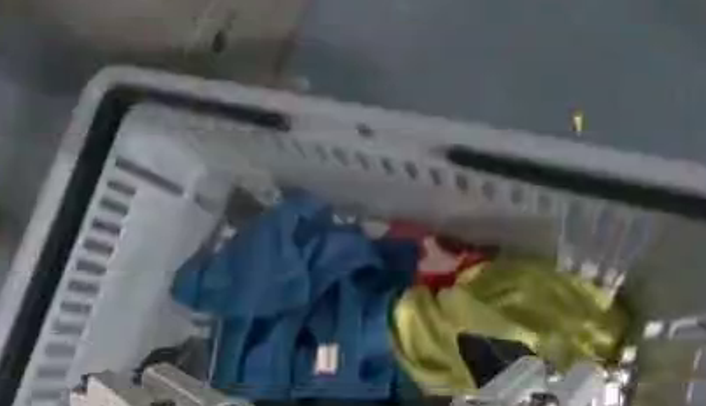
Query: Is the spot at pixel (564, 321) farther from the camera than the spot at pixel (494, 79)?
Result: no
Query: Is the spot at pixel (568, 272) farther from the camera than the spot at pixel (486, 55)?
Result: no
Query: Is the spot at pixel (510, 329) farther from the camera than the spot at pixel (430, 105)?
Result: no
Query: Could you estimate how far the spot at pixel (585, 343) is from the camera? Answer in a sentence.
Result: The spot at pixel (585, 343) has a depth from the camera of 38.9 cm.
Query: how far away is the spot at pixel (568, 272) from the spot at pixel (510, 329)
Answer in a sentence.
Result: Measured in 3D, the distance from the spot at pixel (510, 329) to the spot at pixel (568, 272) is 5.9 cm.
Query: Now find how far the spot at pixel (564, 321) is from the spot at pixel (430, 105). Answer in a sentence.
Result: As the crow flies, the spot at pixel (430, 105) to the spot at pixel (564, 321) is 22.5 cm.
